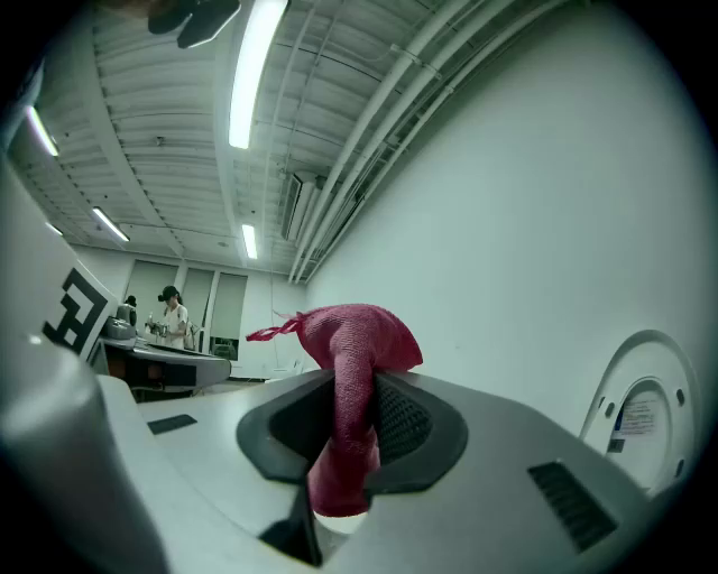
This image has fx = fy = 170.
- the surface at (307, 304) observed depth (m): 3.96
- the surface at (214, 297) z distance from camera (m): 3.39
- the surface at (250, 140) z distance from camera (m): 1.26
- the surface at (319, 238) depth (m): 2.43
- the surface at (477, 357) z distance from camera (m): 0.64
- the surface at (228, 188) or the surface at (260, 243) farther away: surface at (260, 243)
